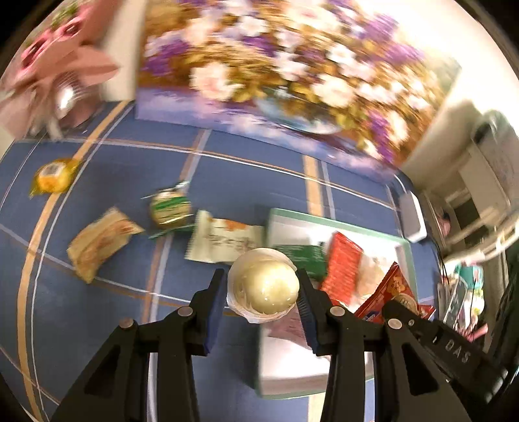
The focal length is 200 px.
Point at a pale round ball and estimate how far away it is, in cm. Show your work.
Pixel: (269, 284)
Edge pixels: (250, 306), (289, 266)
Apparent size = sqrt((289 - 250)**2 + (306 - 266)**2) = 56 px
Real size ~ 2.8 cm
Distance = focal length * real size / apparent size = 200 * 2.8 / 56 = 10.0 cm
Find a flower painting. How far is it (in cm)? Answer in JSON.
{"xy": [332, 73], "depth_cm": 24.4}
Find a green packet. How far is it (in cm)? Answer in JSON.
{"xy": [308, 257], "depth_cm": 23.9}
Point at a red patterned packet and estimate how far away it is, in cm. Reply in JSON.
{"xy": [344, 254], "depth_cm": 27.8}
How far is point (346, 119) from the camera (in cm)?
30.7
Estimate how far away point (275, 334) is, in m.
0.19
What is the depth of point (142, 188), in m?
0.25
